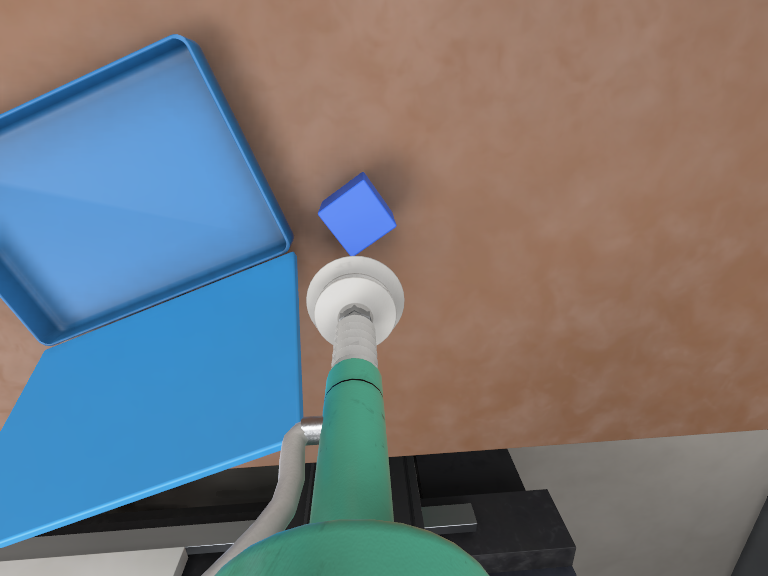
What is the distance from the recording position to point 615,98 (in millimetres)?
361

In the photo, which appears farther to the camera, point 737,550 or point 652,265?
point 737,550

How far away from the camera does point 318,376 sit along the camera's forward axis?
18.00 inches

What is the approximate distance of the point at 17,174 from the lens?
0.354m

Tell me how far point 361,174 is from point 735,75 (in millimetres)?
336

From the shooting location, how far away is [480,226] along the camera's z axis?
1.312 feet

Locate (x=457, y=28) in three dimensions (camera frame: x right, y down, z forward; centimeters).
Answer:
(5.9, -20.9, 33.3)

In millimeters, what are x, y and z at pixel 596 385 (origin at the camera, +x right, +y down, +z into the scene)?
(249, 114, 485)

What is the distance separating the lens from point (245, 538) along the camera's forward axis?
0.083 m

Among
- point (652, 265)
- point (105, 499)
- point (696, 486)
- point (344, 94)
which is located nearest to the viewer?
point (105, 499)

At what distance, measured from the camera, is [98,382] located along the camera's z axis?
0.331m

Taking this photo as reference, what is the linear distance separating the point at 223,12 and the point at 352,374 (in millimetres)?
330

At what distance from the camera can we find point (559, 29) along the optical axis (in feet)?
1.107

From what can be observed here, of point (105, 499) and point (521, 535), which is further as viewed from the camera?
point (521, 535)

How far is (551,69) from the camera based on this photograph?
1.145ft

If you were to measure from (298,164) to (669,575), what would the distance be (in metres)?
2.566

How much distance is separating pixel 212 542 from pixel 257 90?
1.089 meters

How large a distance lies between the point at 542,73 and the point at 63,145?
40.8 centimetres

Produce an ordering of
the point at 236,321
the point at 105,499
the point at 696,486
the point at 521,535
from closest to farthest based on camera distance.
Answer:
1. the point at 105,499
2. the point at 236,321
3. the point at 521,535
4. the point at 696,486

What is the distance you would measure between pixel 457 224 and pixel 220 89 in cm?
23.4

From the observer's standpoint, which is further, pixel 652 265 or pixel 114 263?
pixel 652 265

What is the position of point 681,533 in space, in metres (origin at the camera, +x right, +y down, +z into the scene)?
(1.310, 1.081, 1.820)

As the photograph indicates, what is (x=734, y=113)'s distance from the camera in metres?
0.372
